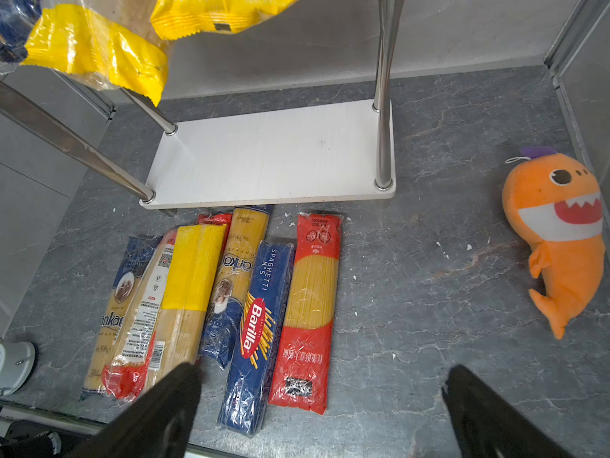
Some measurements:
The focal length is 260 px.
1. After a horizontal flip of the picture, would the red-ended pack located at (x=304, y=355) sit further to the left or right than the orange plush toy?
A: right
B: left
A
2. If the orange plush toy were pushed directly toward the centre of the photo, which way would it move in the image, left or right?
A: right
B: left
B
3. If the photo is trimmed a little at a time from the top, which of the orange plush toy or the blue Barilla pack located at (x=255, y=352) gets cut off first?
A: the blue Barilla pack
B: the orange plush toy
B
